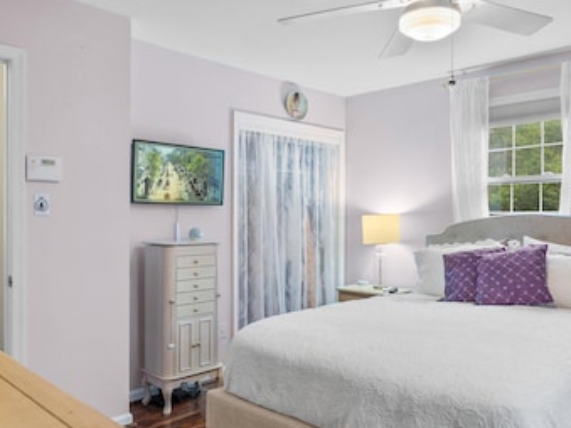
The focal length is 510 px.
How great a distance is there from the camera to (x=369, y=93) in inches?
194

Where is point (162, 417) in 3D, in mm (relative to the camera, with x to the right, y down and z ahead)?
(-770, 1293, 3357)

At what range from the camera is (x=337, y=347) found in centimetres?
224

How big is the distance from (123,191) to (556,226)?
2867mm

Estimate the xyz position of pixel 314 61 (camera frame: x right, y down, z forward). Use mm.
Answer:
(233, -1176, 3956)

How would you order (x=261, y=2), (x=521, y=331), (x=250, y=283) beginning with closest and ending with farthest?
(x=521, y=331) < (x=261, y=2) < (x=250, y=283)

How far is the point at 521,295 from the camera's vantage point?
9.60 feet

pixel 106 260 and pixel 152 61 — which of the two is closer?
pixel 106 260

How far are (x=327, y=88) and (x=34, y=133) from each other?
107 inches

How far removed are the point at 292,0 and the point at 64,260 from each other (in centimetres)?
191

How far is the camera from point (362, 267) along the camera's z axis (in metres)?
4.98

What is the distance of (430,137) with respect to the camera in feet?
14.6

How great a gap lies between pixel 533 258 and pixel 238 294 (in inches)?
91.4

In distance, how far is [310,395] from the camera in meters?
2.16

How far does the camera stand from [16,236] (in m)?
2.81

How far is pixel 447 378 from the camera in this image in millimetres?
1832

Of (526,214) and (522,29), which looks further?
(526,214)

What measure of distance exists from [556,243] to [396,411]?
2177 millimetres

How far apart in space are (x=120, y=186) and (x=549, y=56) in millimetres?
3141

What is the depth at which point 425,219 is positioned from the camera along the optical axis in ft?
14.7

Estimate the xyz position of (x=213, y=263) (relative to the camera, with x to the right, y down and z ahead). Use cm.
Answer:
(-50, 35, 372)

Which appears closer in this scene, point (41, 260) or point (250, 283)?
point (41, 260)

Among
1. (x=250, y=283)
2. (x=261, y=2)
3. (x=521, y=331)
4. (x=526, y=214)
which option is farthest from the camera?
(x=250, y=283)
